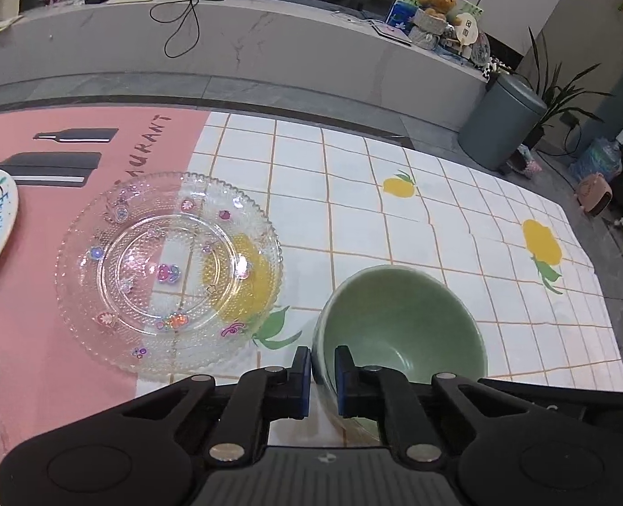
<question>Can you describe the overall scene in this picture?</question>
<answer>A dark gripper reaches over a table covered with a pink and white lemon-print cloth, with its jaws at a pale green bowl. A clear, patterned plate sits to the left of the bowl. In the background are a bin, a potted plant and a light-coloured ledge with assorted items on it.</answer>
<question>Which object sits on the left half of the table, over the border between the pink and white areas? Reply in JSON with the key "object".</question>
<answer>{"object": "clear glass plate"}</answer>
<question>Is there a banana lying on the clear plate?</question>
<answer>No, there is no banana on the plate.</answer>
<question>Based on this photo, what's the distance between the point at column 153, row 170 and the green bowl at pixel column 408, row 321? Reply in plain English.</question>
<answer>Straight-line distance, the point at column 153, row 170 to the green bowl at pixel column 408, row 321: 220 millimetres.</answer>
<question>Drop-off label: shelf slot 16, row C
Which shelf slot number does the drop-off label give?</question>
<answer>Slot 16</answer>
